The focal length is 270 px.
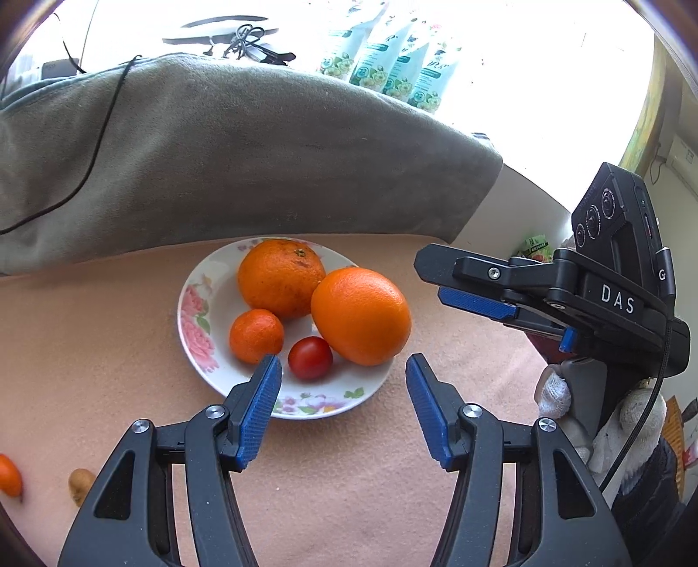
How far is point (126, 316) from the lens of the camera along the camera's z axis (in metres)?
0.17

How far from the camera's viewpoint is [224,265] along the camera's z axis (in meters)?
0.22

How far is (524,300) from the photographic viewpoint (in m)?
0.09

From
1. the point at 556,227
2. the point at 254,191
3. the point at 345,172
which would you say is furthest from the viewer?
the point at 556,227

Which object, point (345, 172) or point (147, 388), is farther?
point (345, 172)

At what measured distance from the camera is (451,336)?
0.932 feet

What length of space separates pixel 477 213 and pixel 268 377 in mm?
472

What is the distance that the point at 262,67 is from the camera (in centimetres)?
15.7

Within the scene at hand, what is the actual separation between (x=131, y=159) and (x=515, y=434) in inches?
10.98

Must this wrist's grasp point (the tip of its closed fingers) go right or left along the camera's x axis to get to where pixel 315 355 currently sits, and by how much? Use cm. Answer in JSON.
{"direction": "left", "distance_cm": 2.0}

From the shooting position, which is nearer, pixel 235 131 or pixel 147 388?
pixel 147 388

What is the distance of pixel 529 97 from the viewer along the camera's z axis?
108.5 cm

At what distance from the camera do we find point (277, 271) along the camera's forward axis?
0.19m

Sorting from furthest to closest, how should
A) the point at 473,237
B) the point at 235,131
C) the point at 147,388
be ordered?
the point at 473,237 → the point at 235,131 → the point at 147,388

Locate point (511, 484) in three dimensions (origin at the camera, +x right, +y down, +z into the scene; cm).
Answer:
(15.8, 18.3, 16.5)

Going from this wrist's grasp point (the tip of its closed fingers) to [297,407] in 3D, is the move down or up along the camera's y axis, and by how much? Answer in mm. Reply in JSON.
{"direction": "down", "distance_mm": 40}

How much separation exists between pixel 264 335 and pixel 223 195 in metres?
0.13

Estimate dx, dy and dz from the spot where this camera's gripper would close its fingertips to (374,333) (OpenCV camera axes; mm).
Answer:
(20, -6, 43)

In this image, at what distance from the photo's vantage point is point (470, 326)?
30.9cm

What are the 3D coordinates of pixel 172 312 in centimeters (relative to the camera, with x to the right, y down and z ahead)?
(-14.7, 1.9, 19.6)

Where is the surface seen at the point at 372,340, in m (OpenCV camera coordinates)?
(0.019, 0.034, 0.175)

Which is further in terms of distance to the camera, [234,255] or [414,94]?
[414,94]

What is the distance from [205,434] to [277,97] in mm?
227

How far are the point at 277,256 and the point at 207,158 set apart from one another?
0.10 meters

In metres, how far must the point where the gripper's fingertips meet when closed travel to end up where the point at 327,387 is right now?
0.07

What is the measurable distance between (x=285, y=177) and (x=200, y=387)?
19.6 cm

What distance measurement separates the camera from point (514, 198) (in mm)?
456
